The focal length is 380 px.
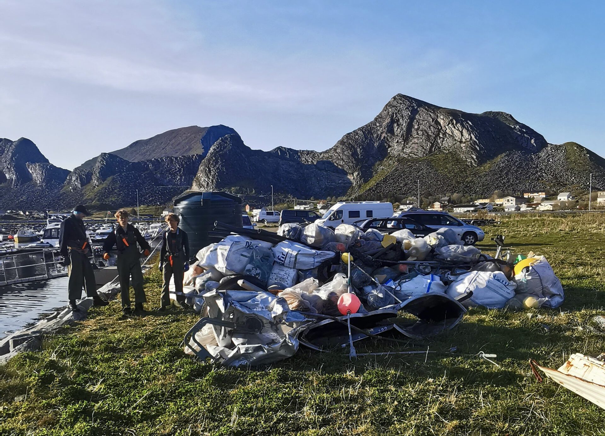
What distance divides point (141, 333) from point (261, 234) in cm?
289

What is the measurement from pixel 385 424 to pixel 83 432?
2126 millimetres

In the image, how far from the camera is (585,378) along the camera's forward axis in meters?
3.06

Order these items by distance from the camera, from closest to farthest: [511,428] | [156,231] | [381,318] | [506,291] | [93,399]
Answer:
1. [511,428]
2. [93,399]
3. [381,318]
4. [506,291]
5. [156,231]

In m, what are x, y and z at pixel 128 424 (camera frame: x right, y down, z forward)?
(-1.29, 1.52, 2.78)

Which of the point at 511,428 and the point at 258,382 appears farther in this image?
the point at 258,382

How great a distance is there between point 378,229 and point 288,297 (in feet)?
35.3

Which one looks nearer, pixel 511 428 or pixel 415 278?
pixel 511 428

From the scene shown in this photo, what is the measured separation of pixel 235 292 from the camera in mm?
5117

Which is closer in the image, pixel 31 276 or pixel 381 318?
pixel 381 318

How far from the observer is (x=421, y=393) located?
10.2ft

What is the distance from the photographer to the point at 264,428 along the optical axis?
265cm

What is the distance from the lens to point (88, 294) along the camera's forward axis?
22.0 feet

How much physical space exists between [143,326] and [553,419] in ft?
15.7

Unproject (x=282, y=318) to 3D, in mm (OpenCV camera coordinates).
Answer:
(-218, 1092, 4109)

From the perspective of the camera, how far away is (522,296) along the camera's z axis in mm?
5984

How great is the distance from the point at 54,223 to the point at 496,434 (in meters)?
49.5

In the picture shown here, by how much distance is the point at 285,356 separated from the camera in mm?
3711

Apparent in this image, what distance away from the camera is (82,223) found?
22.3ft

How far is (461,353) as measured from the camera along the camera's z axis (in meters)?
3.98

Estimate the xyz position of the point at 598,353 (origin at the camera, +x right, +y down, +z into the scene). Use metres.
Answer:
(3.00, 1.38, 3.82)

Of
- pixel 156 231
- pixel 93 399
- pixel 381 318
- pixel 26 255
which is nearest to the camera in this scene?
pixel 93 399

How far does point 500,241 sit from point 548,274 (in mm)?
2077
